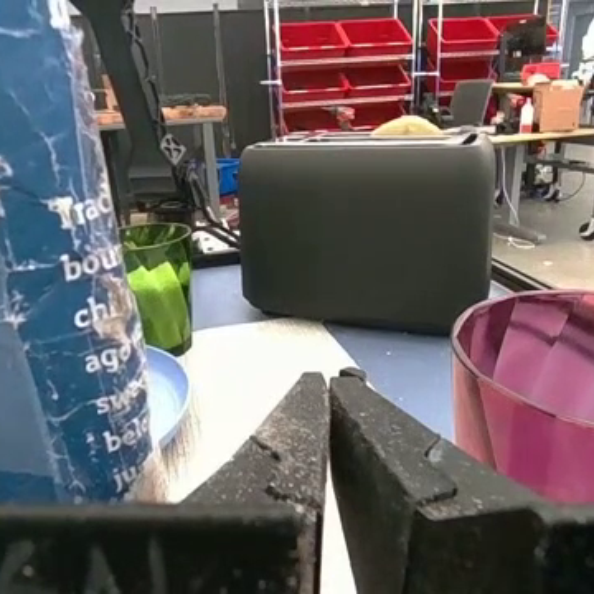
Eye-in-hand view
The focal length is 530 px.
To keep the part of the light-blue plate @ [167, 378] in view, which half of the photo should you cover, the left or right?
Right
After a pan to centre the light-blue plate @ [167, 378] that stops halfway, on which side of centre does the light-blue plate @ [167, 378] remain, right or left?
Left
